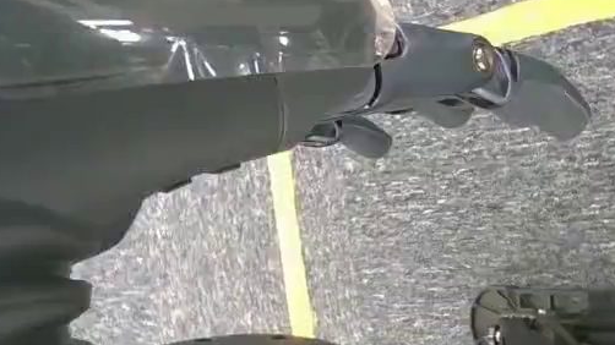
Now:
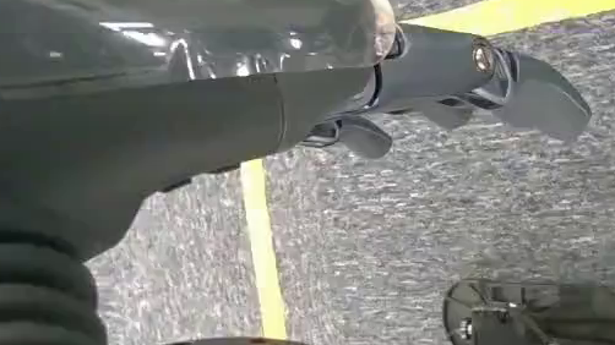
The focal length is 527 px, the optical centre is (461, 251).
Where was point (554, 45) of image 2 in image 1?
[581, 48]
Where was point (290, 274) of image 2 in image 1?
[319, 282]
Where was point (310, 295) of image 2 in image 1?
[338, 303]
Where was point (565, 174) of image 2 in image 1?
[594, 178]
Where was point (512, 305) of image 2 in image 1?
[541, 311]
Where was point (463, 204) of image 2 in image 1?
[491, 210]
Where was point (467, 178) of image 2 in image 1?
[494, 183]
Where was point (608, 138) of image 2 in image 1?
out of view
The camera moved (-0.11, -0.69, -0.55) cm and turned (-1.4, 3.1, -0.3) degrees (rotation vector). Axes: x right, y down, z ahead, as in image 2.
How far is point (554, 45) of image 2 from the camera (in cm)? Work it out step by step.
Match in image 1: (581, 48)
Lens distortion: small
Without the rotation = (581, 48) rotated by (1.4, -3.1, 0.3) degrees = (553, 36)
Parallax in y = 36 - 45 = -9 px, too small to triangulate
Estimated depth ≈ 48.7 cm
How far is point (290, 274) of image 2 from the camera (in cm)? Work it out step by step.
Match in image 1: (319, 282)
Lens distortion: small
Without the rotation = (319, 282) rotated by (1.4, -3.1, 0.3) degrees = (288, 269)
Parallax in y = 269 - 274 = -5 px, too small to triangulate
Estimated depth ≈ 63.1 cm
